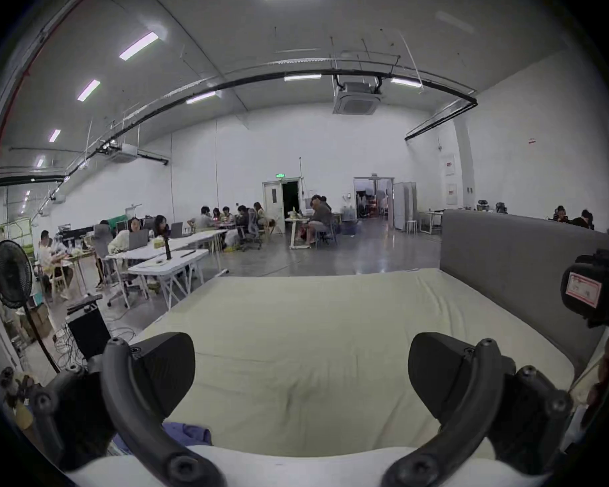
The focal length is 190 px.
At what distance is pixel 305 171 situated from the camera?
6.81m

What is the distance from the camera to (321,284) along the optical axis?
1.34 m

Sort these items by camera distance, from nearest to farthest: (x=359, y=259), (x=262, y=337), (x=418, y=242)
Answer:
(x=262, y=337) < (x=359, y=259) < (x=418, y=242)

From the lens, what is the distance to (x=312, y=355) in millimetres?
643

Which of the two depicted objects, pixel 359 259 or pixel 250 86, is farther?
pixel 250 86

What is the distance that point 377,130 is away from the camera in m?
6.33

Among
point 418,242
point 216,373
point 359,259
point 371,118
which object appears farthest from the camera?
point 371,118

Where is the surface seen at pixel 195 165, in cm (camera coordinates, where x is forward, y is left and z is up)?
(682.8, 467.9, 336.4)

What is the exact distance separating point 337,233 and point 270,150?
405.7 cm

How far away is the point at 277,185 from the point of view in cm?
703.4

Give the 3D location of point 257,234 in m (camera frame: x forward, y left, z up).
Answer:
(4.796, 1.220, 0.223)

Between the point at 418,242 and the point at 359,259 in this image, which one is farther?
the point at 418,242

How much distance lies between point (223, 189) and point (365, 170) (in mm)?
5703

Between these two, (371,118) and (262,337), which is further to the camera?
(371,118)

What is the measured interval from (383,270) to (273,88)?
651.7cm

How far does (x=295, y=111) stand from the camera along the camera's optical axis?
6297 millimetres

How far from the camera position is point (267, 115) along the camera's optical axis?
6.36 metres

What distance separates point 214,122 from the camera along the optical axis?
642.7cm

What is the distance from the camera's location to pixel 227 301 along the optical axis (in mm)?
1105

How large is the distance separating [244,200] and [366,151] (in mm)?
5136

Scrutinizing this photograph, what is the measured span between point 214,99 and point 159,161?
3835mm

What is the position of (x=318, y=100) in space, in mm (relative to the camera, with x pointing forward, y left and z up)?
(5983, -580, 5559)

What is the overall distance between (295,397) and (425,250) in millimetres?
4499
